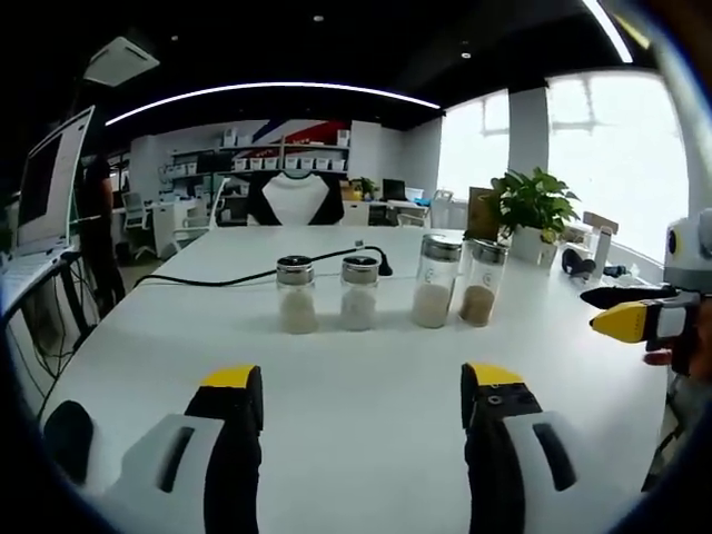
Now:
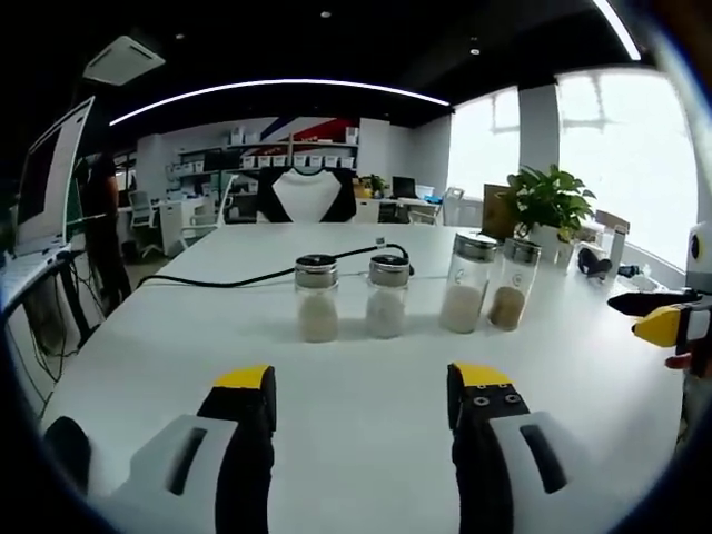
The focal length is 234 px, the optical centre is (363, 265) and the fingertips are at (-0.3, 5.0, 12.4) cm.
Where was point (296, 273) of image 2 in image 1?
[278, 272]
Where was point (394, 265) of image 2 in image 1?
[363, 265]
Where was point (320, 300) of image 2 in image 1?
[300, 297]
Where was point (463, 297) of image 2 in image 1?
[433, 295]
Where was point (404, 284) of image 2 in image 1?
[373, 282]
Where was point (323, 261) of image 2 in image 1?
[300, 261]
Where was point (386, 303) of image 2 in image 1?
[358, 299]
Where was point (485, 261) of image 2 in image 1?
[452, 262]
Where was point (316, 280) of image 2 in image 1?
[295, 279]
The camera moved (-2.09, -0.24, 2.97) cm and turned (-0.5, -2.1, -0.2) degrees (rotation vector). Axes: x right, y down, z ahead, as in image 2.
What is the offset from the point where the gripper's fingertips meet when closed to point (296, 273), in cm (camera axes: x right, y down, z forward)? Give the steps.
Match in image 1: (278, 272)
Lens distortion: small
Without the rotation = (278, 272) rotated by (0.5, 2.1, 0.2) degrees = (288, 270)
Shift in x = 288 - 296 = -8 px, too small to triangulate
Depth by eye ~ 22.7 cm
Right of the camera ~ -6.7 cm
Down from the camera ~ 0.8 cm
From the fingertips = (right, down, depth) - fingertips = (-6.7, 0.8, 22.7) - (-0.3, 5.0, 12.4) = (-6.4, -4.2, 10.3) cm
Would the fingertips close on that exact spot? no
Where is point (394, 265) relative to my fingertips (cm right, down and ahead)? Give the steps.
Match in image 1: (363, 265)
Lens distortion: small
Without the rotation = (363, 265) rotated by (0.5, 2.1, 0.2) degrees = (372, 263)
Shift in x = 372 - 394 = -22 px
Pixels from centre = 372 - 363 = 9 px
Depth = (focal length * move right - pixels from centre * move ahead) / shift = (234 * (-2.09) - 9 * 2.97) / (-22) = (-489.06 - 26.73) / (-22) = -515.79 / (-22) = 23.4 cm
Right of the camera = (x - centre x) * depth / focal length = (394 - 363) * 23.4 / 234 = 3.1 cm
Down from the camera = (y - centre y) * depth / focal length = (265 - 265) * 23.4 / 234 = 0.0 cm
From the fingertips = (right, down, depth) - fingertips = (3.1, 0.0, 23.4) - (-0.3, 5.0, 12.4) = (3.4, -5.0, 11.0) cm
Would the fingertips close on that exact spot? no
